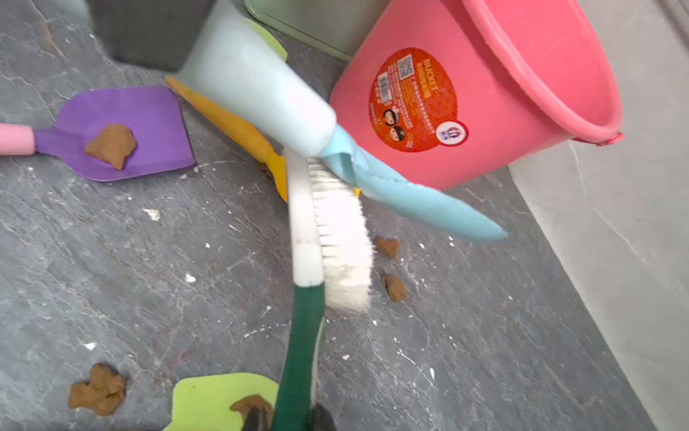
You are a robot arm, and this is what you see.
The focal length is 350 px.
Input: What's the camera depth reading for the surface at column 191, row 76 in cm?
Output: Around 7.6 centimeters.
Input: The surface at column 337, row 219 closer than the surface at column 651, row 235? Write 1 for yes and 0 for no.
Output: 1
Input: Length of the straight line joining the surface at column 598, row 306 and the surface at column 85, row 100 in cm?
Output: Around 71.6 centimeters.
